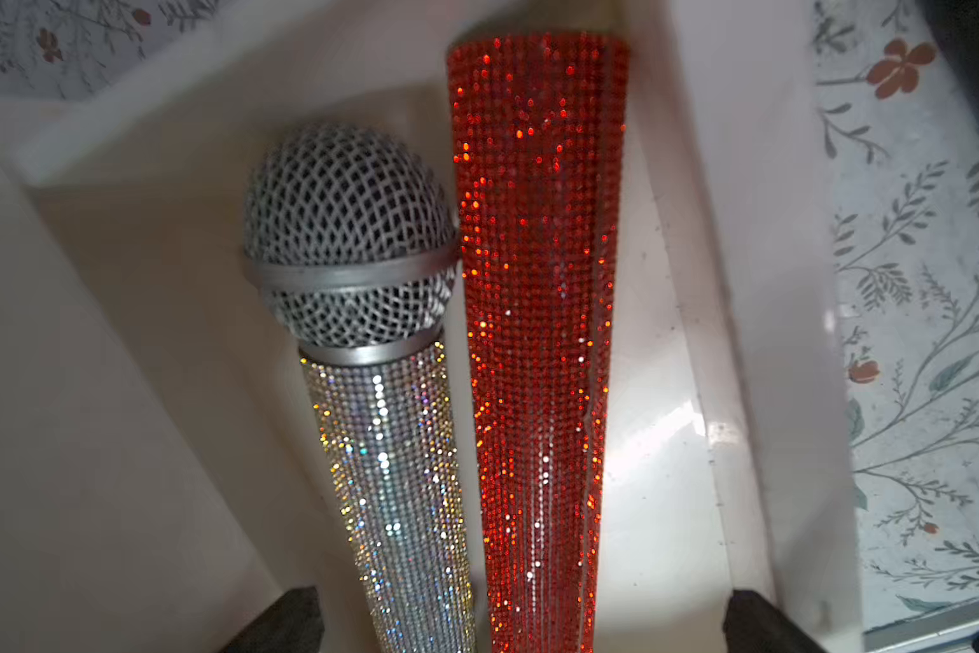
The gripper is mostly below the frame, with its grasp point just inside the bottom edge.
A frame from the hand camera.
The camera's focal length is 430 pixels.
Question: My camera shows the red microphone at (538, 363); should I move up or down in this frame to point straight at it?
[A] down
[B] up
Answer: B

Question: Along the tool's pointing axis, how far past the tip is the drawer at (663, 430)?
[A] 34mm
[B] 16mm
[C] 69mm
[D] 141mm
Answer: C

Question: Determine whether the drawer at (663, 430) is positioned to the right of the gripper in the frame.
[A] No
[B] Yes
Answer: B

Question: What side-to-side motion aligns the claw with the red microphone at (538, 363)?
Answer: 3mm right.

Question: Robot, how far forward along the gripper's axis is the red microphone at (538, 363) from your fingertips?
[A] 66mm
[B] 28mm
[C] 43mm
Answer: B

